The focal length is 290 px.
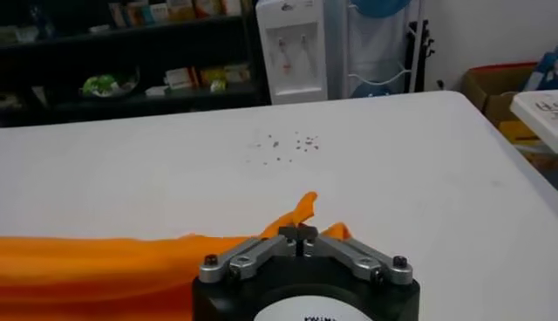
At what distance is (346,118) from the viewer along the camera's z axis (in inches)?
20.15

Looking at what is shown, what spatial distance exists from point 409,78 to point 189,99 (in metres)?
1.206

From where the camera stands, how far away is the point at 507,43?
62.65 inches

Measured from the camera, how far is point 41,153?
22.56 inches

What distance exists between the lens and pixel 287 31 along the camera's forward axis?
4.307 ft

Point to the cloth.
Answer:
(105, 261)

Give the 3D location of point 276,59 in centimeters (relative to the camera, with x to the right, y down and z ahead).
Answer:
(-2.7, -50.1, 140.2)

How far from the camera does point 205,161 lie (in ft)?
1.523

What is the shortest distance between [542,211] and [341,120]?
0.977 feet

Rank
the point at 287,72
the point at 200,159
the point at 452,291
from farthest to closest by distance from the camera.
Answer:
the point at 287,72 > the point at 200,159 > the point at 452,291

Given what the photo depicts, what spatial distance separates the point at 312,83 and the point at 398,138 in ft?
3.569

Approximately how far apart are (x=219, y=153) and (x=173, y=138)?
0.424 ft

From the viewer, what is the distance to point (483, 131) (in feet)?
1.382

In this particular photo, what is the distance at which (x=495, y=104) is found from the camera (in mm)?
1415

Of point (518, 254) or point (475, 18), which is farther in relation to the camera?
point (475, 18)

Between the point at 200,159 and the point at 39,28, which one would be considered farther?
the point at 39,28

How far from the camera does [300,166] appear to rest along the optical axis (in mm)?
420

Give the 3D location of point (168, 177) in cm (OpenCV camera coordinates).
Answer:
(-17.7, 2.5, 44.5)
